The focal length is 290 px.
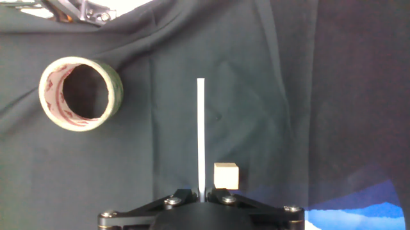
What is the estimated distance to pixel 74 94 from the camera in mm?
398

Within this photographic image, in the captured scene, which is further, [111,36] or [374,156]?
[374,156]

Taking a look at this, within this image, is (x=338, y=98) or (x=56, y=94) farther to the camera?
(x=338, y=98)

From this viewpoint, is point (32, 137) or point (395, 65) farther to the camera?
point (395, 65)

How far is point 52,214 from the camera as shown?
0.40 m

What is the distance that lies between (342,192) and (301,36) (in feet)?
0.78

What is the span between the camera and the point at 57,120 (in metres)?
0.34

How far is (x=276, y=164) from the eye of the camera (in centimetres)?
42.1

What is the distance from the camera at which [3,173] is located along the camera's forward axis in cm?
39.3

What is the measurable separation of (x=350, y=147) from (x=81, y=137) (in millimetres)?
387

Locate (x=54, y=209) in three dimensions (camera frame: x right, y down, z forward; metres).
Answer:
(-0.208, 0.133, 0.398)

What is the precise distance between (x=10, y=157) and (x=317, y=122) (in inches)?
16.95

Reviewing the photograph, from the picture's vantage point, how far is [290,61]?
42.0cm

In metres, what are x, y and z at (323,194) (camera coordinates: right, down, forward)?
(0.171, 0.121, 0.426)

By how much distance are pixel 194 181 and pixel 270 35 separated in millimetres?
238

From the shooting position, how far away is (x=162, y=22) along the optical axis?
0.40 metres

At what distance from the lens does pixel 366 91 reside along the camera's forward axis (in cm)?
42.9
